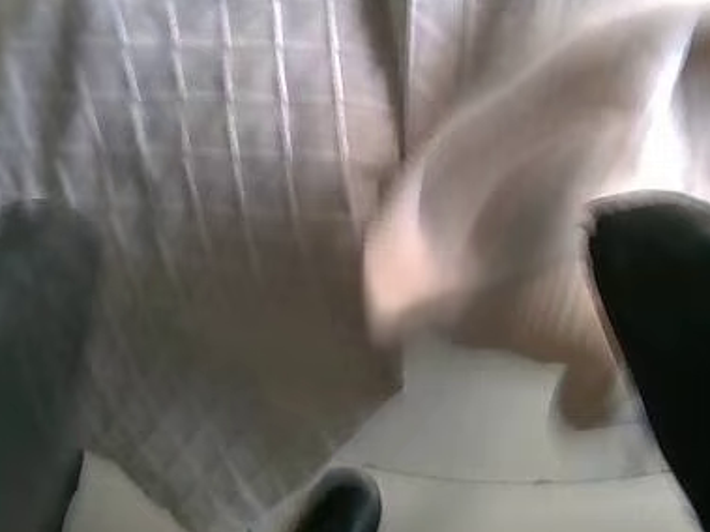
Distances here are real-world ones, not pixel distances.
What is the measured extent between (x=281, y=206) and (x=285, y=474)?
9.8 centimetres

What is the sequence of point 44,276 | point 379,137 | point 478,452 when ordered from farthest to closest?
1. point 478,452
2. point 379,137
3. point 44,276

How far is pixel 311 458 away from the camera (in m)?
0.23

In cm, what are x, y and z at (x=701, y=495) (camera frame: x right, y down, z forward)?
(3.6, 2.4, 8.1)

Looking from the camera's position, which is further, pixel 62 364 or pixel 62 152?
pixel 62 152

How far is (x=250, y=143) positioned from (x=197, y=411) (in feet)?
0.31

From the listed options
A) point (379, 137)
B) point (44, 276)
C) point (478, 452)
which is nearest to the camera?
point (44, 276)

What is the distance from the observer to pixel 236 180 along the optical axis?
17.8 cm

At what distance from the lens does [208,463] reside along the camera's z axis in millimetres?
237

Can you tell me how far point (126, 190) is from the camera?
18.4cm

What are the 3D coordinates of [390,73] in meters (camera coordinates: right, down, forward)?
(0.008, -0.042, 0.161)

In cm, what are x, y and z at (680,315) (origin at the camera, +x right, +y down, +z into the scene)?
(3.5, 0.5, 8.3)

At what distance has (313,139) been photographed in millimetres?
170

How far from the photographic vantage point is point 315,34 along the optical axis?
0.17 metres

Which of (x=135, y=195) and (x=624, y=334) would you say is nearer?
(x=624, y=334)

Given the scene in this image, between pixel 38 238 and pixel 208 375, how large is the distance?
0.14 m

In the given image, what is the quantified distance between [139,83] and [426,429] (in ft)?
0.44

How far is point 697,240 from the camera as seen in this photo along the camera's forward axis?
0.08m

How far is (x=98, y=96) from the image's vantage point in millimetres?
178

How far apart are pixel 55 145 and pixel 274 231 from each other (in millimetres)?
56

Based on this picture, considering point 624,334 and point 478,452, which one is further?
point 478,452

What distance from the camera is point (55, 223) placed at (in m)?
0.09

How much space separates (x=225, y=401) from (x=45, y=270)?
0.496ft
